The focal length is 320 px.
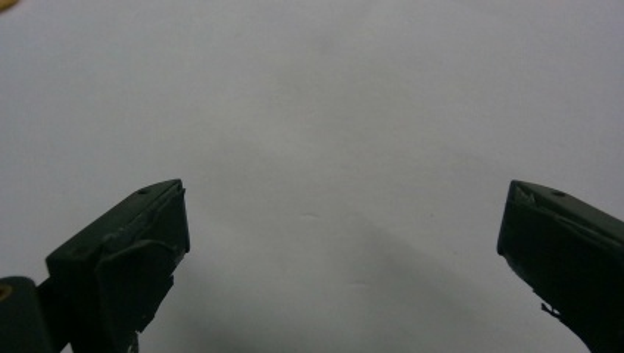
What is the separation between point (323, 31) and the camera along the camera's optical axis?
184 mm

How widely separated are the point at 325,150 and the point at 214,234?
0.217 ft

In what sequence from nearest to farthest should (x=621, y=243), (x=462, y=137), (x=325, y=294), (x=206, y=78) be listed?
(x=621, y=243) → (x=325, y=294) → (x=462, y=137) → (x=206, y=78)

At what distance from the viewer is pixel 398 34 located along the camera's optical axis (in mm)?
180

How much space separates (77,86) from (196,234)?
0.12 metres

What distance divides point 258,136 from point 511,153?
4.87 inches

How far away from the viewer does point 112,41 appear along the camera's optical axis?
0.19m

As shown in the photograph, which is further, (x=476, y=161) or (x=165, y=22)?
(x=165, y=22)

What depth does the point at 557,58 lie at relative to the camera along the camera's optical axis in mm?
169

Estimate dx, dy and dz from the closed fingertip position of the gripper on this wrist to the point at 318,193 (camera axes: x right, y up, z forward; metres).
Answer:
(-0.005, 0.001, 0.038)

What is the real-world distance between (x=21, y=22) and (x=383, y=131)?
0.24m

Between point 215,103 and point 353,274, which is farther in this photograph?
point 215,103

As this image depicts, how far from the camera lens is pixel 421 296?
13.2 centimetres

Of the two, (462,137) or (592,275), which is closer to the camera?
(592,275)

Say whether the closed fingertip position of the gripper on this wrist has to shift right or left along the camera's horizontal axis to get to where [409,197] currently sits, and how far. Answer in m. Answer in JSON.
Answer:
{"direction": "right", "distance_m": 0.037}

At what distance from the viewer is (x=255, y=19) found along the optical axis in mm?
190

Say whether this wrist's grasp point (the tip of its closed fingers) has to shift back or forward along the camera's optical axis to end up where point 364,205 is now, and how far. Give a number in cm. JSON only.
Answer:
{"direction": "forward", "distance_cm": 3.5}

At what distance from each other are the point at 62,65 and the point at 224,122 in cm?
11.3

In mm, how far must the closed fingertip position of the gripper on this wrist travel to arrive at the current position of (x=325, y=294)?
48

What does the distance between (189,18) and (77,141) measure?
3.80 inches

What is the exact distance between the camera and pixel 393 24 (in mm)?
183

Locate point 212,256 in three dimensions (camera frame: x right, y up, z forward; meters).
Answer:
(-0.044, -0.036, 0.144)

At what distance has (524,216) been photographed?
7.7 centimetres

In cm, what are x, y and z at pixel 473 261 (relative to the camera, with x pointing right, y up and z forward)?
(6.9, -3.6, 13.6)

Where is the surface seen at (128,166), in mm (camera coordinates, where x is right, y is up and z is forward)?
(-93, 5, 163)

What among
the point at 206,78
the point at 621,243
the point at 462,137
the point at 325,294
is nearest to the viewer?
the point at 621,243

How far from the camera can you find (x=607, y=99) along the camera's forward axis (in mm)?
159
